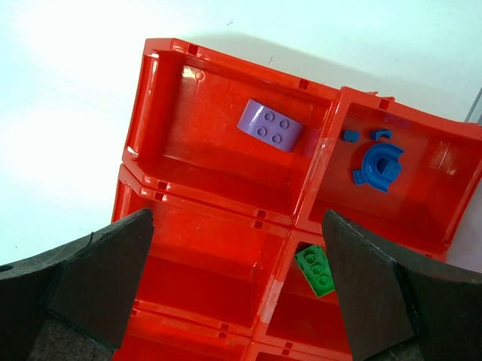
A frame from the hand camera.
Swinging the camera left or right would put the green brick at (317, 271) farther from the centre of view. Which is it?
A. right B. left
B
If the camera rolled a full turn around its lens axis, which side of the image would the green brick at (317, 271) be on, right or left?
A. left B. right
B
